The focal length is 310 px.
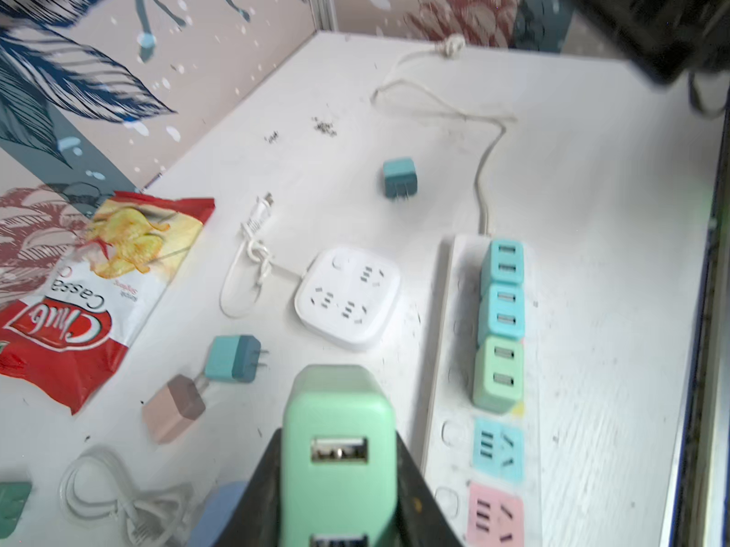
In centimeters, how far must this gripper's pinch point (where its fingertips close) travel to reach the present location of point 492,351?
17.0

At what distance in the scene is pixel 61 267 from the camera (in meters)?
0.345

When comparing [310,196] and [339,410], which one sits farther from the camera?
[310,196]

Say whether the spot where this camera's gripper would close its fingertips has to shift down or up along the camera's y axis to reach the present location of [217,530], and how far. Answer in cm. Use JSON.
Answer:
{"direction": "down", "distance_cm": 13.4}

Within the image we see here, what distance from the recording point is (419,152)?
0.455 metres

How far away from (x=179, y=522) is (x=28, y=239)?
44.1 centimetres

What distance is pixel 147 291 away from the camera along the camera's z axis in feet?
1.170

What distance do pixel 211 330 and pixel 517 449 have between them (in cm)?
31.5

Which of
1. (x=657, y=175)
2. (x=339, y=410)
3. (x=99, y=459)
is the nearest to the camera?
(x=339, y=410)

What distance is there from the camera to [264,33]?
621mm

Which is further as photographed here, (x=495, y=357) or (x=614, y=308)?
(x=614, y=308)

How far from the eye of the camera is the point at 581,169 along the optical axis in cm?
40.5

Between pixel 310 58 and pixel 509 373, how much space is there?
687 mm

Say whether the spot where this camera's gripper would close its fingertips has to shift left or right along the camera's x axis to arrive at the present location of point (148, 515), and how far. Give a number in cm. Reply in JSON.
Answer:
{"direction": "left", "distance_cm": 18.3}

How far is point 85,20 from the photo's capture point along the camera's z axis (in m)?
0.381

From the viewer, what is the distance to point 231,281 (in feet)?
1.241

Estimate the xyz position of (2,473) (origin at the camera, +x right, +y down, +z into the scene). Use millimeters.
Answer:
(-378, 196, 289)

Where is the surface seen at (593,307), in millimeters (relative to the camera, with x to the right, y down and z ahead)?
(215, 30, 318)

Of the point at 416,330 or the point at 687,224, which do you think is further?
the point at 687,224

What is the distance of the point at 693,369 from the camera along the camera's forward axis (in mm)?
286

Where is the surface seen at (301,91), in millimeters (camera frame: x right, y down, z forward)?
(-125, -330, 581)

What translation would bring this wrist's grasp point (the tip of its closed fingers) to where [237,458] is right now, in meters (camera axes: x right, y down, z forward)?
(-0.109, 0.112, 0.184)

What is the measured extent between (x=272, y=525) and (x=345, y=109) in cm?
56.7

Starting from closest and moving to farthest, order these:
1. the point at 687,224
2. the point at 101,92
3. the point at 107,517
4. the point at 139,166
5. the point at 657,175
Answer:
the point at 107,517, the point at 687,224, the point at 657,175, the point at 101,92, the point at 139,166

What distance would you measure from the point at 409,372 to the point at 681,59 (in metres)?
0.253

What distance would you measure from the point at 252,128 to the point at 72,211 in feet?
1.038

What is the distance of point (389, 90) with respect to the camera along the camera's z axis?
21.37 inches
